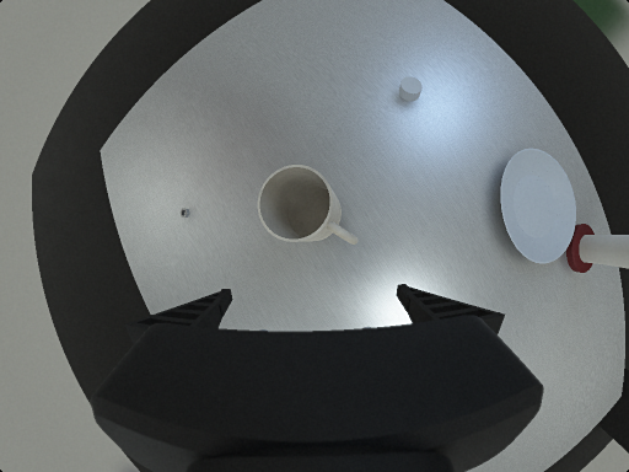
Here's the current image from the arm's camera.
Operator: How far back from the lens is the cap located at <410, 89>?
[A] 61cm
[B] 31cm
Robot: [B]
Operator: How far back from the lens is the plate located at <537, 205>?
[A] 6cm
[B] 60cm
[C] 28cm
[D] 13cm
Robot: [C]
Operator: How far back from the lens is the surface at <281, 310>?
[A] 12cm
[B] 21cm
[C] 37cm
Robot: [C]
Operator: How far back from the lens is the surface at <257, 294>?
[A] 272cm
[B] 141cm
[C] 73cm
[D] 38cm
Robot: [D]
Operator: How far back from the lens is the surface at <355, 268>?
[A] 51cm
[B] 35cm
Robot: [B]
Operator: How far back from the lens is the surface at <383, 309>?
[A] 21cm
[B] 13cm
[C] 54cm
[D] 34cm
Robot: [D]
